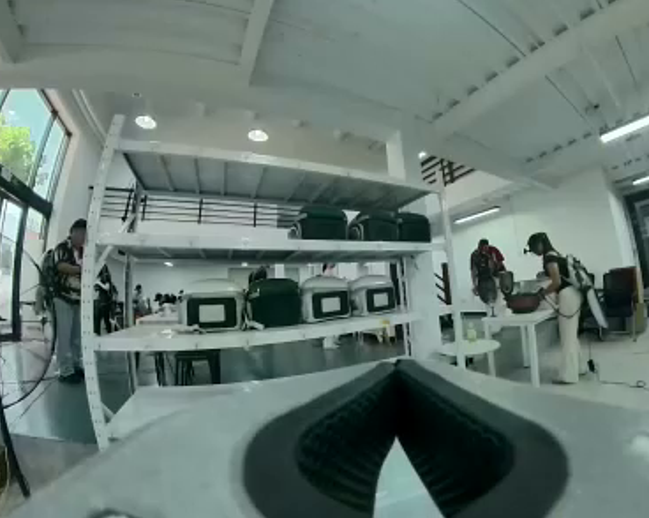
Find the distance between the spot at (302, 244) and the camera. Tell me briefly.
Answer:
The spot at (302, 244) sits 131 cm from the camera.
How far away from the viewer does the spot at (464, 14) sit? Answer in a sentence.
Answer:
The distance from the camera to the spot at (464, 14) is 118 cm.
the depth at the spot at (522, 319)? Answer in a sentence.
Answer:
In camera coordinates, the spot at (522, 319) has a depth of 200 cm.
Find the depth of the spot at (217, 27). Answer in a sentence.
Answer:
As far as I can tell, the spot at (217, 27) is 142 cm from the camera.
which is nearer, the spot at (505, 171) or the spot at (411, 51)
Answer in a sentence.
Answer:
Depth-wise, of the spot at (505, 171) and the spot at (411, 51), the nearer is the spot at (411, 51).
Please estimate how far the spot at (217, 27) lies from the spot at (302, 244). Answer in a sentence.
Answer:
The estimated distance from the spot at (302, 244) to the spot at (217, 27) is 160 cm.
